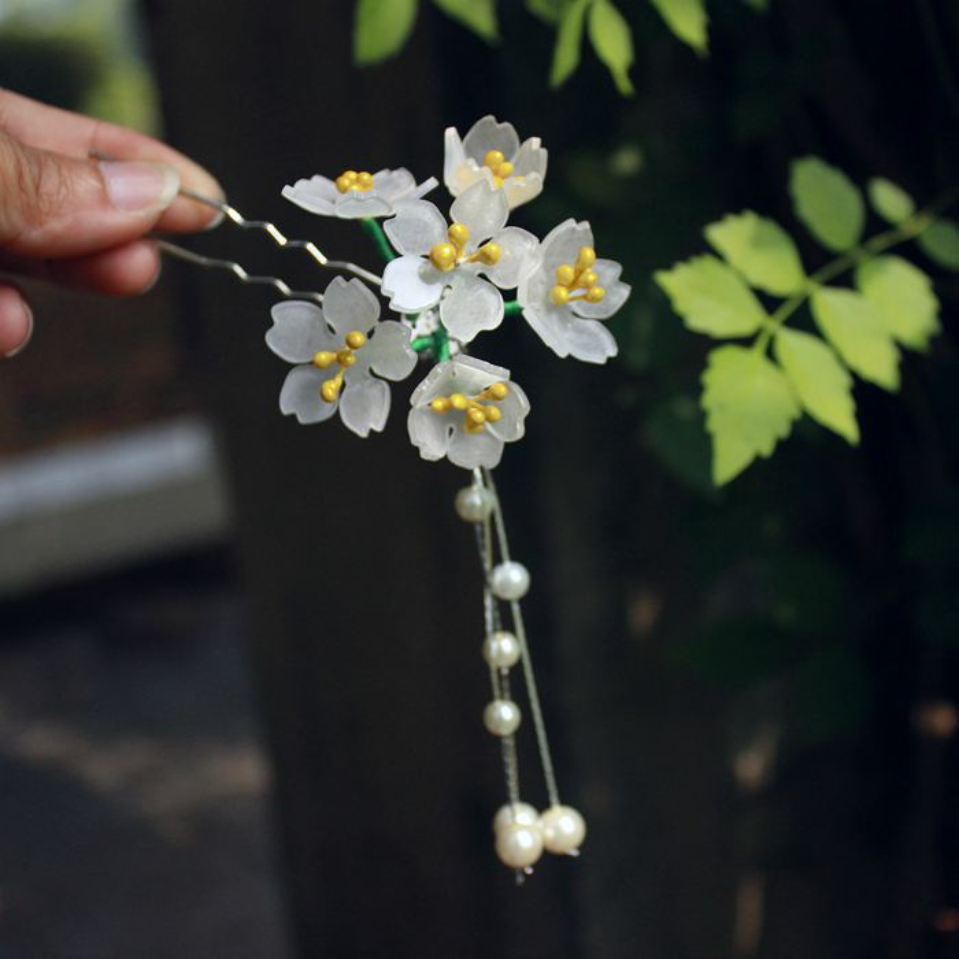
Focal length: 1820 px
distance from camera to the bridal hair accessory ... 12.4 inches
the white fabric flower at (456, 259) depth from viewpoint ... 12.3 inches
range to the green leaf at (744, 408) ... 14.0 inches
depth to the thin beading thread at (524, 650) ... 13.0 inches
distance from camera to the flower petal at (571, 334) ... 12.7 inches
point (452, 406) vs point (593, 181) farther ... Point (593, 181)
